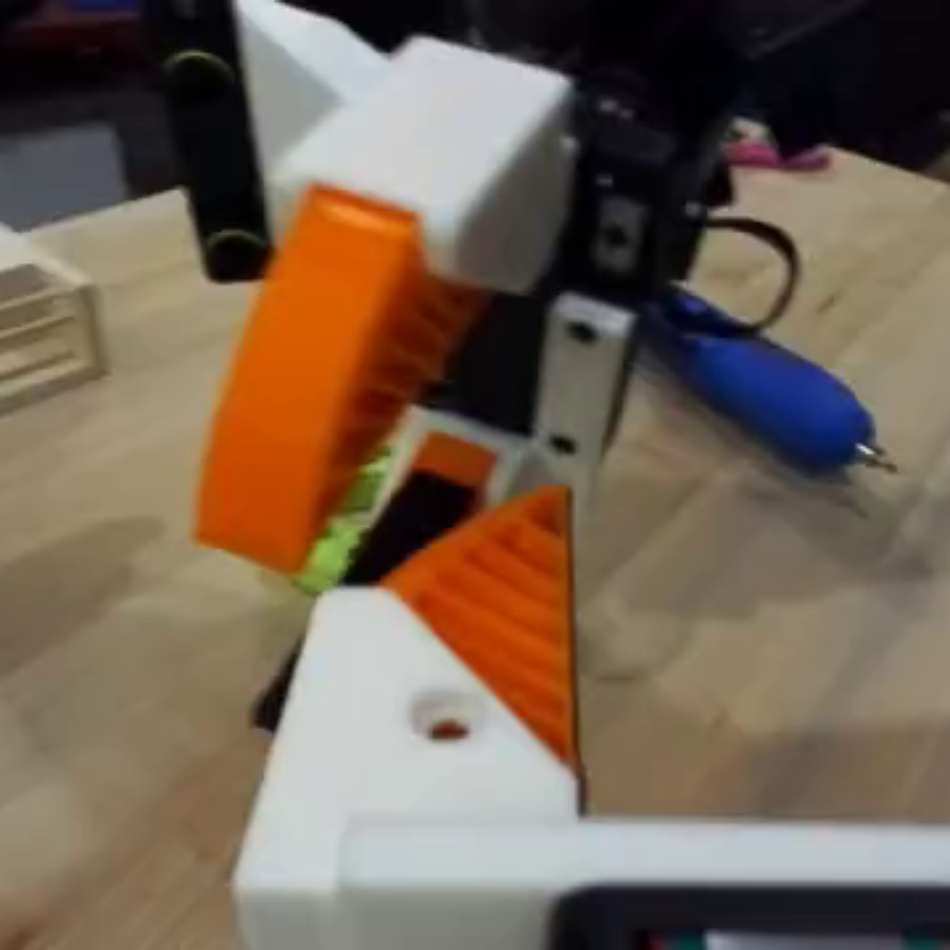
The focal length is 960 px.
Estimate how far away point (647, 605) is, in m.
0.41
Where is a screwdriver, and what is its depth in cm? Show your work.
Location: (753, 381)
Opposite edges: (744, 428), (796, 355)
Size in pixels = √((796 − 744)² + (428 − 355)²) = 90 px
Actual size ≈ 4.6 cm
Depth = focal length × actual size / size in pixels = 960 × 4.6 / 90 = 49.1 cm
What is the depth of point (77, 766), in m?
0.31
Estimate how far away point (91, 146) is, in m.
1.44
